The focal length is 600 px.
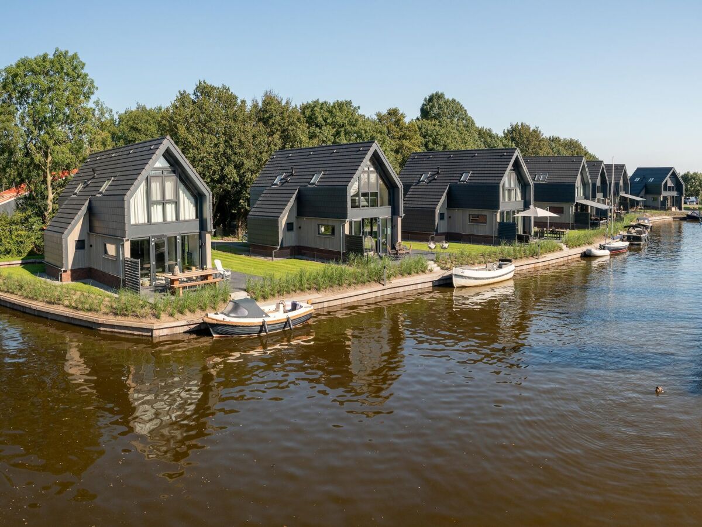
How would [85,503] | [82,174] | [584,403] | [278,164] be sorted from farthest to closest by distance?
[278,164] → [82,174] → [584,403] → [85,503]

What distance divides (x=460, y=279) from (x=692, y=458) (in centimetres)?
2158

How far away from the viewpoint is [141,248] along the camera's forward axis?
102 ft

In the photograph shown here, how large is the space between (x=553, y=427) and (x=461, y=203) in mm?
36287

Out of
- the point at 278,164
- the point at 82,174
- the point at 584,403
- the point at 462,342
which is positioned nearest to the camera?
the point at 584,403

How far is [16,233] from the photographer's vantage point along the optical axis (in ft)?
132

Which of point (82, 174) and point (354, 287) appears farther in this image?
point (82, 174)

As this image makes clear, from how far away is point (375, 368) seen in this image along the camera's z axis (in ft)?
69.7

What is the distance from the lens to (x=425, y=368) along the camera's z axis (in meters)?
21.0

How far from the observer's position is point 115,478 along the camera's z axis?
13570 mm

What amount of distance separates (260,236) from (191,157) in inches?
462

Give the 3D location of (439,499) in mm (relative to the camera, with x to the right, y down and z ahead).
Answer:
(1848, 4923, 12586)

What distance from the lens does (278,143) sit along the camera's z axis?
54.3 m

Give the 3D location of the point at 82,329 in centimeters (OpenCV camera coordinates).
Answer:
(-1150, 282, 2588)

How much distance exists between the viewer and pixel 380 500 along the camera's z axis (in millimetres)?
12555

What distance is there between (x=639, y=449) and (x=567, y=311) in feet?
51.2

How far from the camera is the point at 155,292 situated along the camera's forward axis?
28.7m

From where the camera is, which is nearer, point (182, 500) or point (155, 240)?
point (182, 500)

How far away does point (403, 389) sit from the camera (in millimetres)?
19016

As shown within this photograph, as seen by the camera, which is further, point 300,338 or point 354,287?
point 354,287

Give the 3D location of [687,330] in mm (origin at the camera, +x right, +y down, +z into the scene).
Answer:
(14278, 2841, 25594)

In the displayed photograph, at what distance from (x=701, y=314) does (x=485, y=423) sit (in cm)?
1773

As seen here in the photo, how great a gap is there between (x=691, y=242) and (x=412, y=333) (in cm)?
4619
